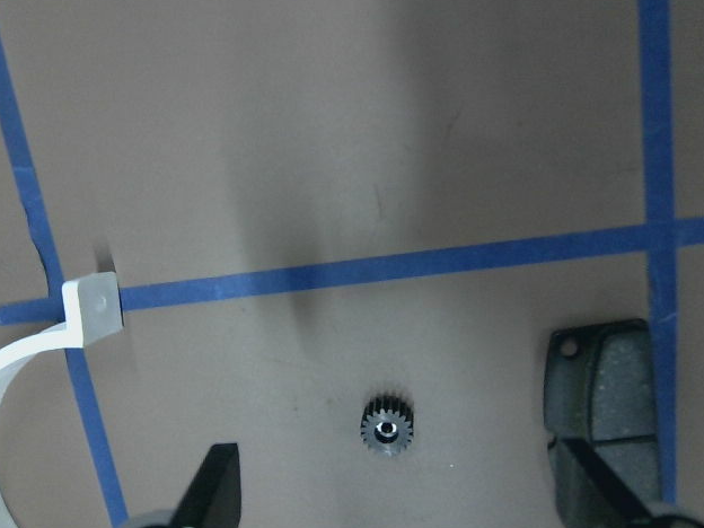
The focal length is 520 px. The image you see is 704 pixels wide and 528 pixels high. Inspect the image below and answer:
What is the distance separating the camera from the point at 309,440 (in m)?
0.226

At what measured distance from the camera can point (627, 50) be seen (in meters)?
0.178

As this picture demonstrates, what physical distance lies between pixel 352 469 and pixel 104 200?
0.154 m

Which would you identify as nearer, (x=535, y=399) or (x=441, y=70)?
(x=441, y=70)

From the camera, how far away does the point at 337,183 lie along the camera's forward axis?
200 mm

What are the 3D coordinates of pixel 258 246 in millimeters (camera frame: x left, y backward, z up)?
(37, -209, 7)

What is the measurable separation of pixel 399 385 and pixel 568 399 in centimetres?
6.5

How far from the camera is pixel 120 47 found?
7.76 inches

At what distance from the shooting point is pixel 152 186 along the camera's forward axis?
208 millimetres

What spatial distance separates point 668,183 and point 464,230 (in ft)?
0.241

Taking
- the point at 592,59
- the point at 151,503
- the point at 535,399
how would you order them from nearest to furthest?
the point at 592,59 → the point at 535,399 → the point at 151,503

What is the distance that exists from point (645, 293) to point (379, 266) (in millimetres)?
100

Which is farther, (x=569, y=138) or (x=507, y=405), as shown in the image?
(x=507, y=405)

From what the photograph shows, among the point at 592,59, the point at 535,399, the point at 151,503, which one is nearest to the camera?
the point at 592,59

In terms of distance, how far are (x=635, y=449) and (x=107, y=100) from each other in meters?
0.244

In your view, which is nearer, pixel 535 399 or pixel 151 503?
pixel 535 399

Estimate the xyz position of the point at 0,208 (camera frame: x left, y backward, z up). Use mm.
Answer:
(146, -218, 23)

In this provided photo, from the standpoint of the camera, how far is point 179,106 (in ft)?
0.656

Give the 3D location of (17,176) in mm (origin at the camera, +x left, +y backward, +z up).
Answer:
(137, -214, 36)

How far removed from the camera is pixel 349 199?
20.0cm

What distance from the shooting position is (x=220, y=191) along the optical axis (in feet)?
0.674

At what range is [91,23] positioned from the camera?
0.196m

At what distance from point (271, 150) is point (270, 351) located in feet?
0.269
